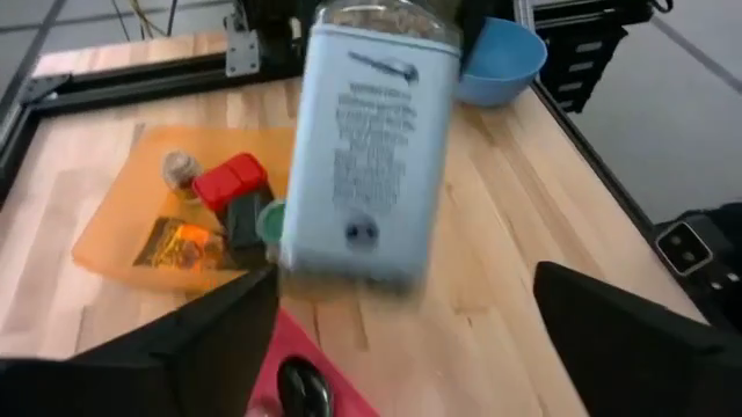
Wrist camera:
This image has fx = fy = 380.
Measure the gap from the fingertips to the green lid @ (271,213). The green lid @ (271,213) lies roughly 22 cm from the fingertips.
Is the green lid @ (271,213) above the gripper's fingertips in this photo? Yes.
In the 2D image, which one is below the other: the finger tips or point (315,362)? Point (315,362) appears below the finger tips in the 2D image.
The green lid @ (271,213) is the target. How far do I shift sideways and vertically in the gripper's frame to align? The in-plane displacement from the gripper axis to the green lid @ (271,213) amounts to 10 cm to the left and 5 cm down.
